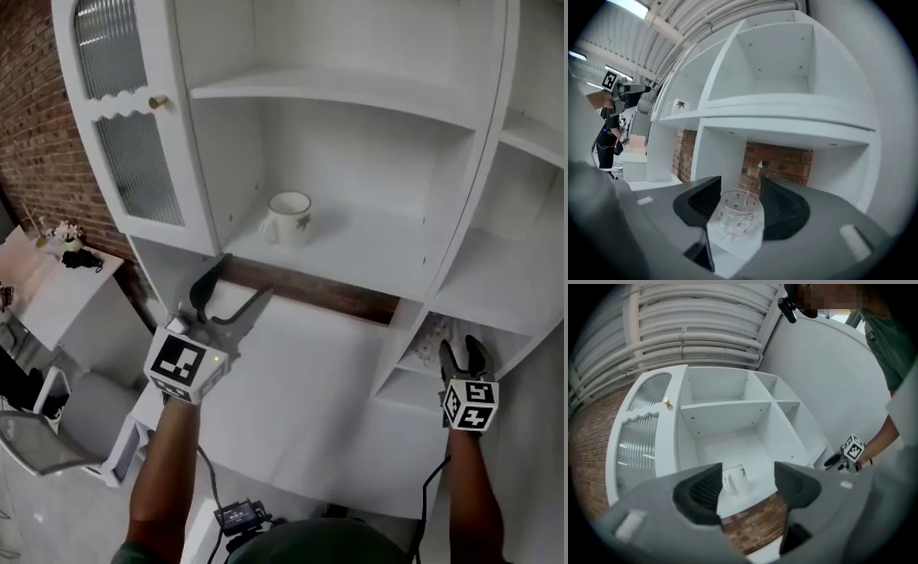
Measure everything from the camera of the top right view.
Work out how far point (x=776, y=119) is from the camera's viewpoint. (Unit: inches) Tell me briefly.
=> Along the camera's viewing axis, point (x=776, y=119) is 3.8in out.
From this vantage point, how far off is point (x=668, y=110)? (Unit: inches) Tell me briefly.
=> The depth of point (x=668, y=110) is 15.0in.
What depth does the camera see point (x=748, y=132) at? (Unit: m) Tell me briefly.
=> Measured from the camera, point (x=748, y=132) is 0.135m away.
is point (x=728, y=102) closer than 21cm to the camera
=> Yes.
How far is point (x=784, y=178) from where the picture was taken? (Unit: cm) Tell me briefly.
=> From where the picture was taken, point (x=784, y=178) is about 34.5cm away.
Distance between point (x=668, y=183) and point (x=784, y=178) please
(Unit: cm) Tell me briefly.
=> From point (x=668, y=183) to point (x=784, y=178) it is 93.3cm.
